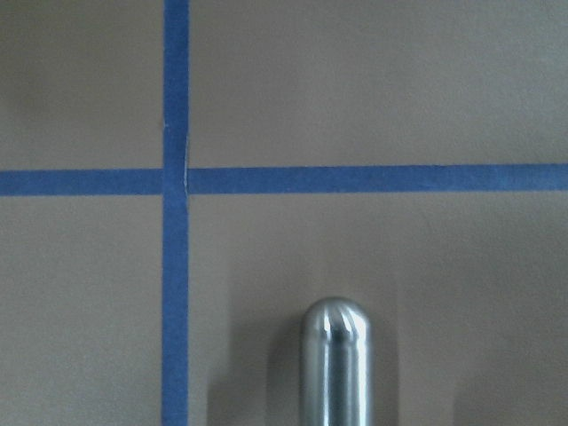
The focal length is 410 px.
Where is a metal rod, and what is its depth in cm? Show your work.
Pixel: (335, 368)
Edges: (301, 361), (371, 361)
Size in pixels = 371 − 301 = 70 px
Real size ≈ 2.4 cm
Distance from the camera = focal length × real size / size in pixels = 410 × 2.4 / 70 = 14.1 cm
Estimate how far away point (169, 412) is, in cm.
15.1
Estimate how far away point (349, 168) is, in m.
0.152
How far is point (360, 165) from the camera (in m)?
0.152
